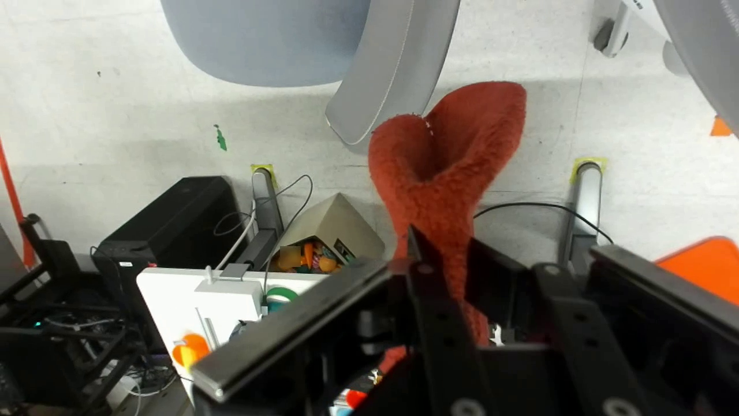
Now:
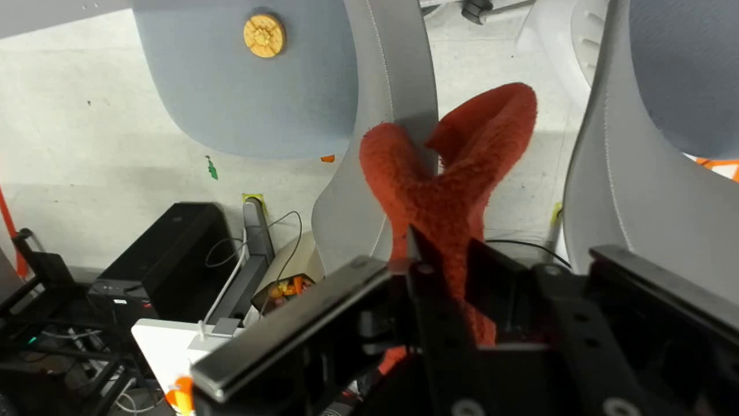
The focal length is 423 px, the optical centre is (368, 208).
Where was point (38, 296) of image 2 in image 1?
[42, 286]
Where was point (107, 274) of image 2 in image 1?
[113, 237]
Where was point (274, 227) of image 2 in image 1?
[283, 200]
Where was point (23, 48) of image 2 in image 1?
[36, 19]
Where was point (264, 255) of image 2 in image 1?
[274, 229]
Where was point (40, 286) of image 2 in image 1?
[46, 275]
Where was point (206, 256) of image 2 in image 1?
[214, 227]
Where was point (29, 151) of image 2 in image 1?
[38, 129]
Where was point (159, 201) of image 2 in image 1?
[167, 177]
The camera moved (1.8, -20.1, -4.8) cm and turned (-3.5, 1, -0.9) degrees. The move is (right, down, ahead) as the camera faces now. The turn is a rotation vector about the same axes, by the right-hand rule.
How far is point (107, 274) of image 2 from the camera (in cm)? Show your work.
Match in image 1: (113, 237)
Lens distortion: small
With the camera's turn undone = (113, 237) rotated by (3.5, -1, 0.9) degrees = (103, 207)
Shift in y = 207 - 274 = -67 px
Pixels from centre = 207 - 208 = -1 px
Depth = (focal length * move down - pixels from centre * move ahead) / shift = (423 * (-20.1) - (-1) * (-4.8)) / (-67) = (-8502.3 - 4.8) / (-67) = -8507.1 / (-67) = 127.0 cm
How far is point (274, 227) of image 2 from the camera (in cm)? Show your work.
Match in image 1: (283, 200)
Lens distortion: small
With the camera's turn undone = (283, 200) rotated by (3.5, -1, 0.9) degrees = (275, 173)
Shift in y = 173 - 227 = -54 px
Pixels from centre = 173 - 208 = -35 px
Depth = (focal length * move down - pixels from centre * move ahead) / shift = (423 * (-20.1) - (-35) * (-4.8)) / (-54) = (-8502.3 - 168) / (-54) = -8670.3 / (-54) = 160.6 cm
